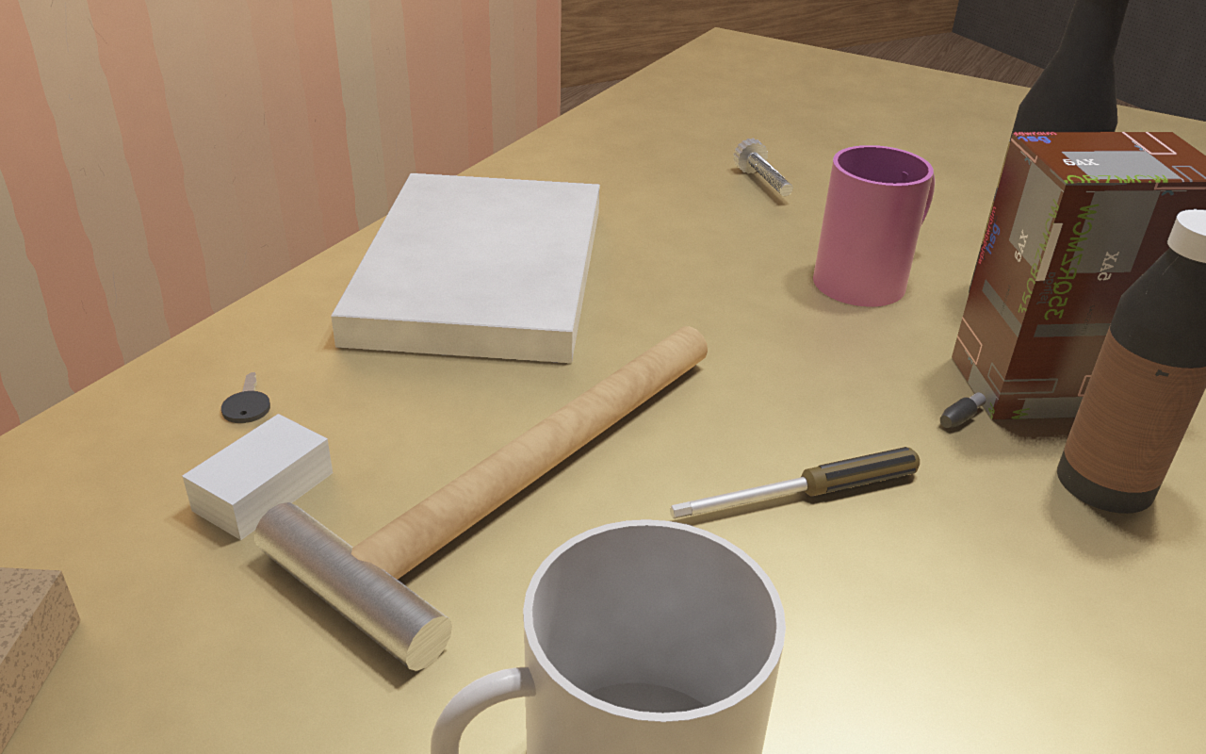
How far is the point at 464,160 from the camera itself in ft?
4.204

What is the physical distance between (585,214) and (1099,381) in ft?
1.252

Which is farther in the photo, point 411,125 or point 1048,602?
point 411,125

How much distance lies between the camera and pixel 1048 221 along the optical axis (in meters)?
0.544

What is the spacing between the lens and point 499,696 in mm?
343

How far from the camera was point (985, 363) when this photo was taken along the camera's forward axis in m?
0.619

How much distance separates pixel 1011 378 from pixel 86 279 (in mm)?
728

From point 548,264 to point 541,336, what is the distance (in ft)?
0.271

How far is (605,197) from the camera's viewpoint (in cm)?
85.1

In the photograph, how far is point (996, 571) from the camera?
51.1cm

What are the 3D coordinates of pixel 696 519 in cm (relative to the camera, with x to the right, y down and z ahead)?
(4.9, 7.5, 53.5)

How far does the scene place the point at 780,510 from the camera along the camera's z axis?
543 mm

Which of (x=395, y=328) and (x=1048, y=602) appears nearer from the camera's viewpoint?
(x=1048, y=602)

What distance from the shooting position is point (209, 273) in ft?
3.201

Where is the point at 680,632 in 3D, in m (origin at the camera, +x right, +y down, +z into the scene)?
(0.032, 0.105, 0.421)

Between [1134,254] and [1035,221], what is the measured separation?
0.056 m

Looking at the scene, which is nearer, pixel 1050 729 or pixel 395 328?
pixel 1050 729
